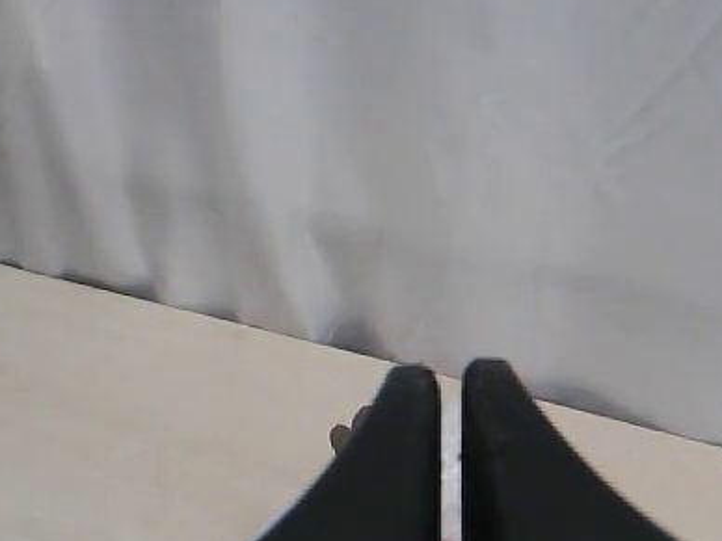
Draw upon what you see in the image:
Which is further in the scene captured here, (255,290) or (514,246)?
(255,290)

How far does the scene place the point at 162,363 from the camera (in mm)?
791

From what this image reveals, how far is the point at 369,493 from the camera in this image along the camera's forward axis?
0.275 feet

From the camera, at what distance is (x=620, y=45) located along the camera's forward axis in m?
0.557

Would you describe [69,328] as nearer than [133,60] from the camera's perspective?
No

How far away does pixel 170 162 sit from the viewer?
769mm

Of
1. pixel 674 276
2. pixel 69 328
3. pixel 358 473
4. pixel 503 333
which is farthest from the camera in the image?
pixel 69 328

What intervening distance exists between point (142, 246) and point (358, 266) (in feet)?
0.708

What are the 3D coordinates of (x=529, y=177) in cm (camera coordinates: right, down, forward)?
(11.9, -6.5, 63.7)

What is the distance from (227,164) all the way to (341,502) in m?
0.678

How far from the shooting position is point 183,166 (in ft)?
2.512

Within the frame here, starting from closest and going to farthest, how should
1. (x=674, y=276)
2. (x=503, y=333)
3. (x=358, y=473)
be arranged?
1. (x=358, y=473)
2. (x=674, y=276)
3. (x=503, y=333)

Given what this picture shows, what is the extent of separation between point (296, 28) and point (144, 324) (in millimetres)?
326

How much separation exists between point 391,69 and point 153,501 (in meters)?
0.347

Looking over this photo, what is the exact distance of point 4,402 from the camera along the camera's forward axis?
0.758 metres

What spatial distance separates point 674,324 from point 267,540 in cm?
62.6

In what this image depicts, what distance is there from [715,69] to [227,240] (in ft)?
1.390

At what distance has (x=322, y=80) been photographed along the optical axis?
0.661 meters

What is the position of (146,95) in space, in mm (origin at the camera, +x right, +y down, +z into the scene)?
(-171, -140, 738)

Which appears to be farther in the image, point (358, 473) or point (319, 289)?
point (319, 289)

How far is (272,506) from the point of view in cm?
66.2

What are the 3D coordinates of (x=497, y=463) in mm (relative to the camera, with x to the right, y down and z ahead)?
(13, 19, 89)

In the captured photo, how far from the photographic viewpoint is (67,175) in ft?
2.675
